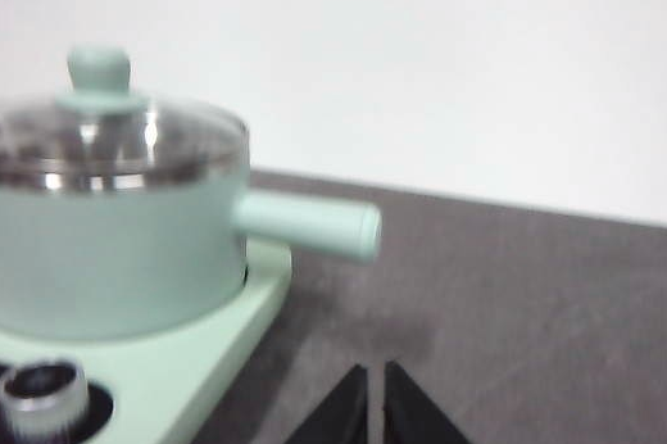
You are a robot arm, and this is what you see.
The gap between the jaw tips and the pot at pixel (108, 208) is about 198 mm.
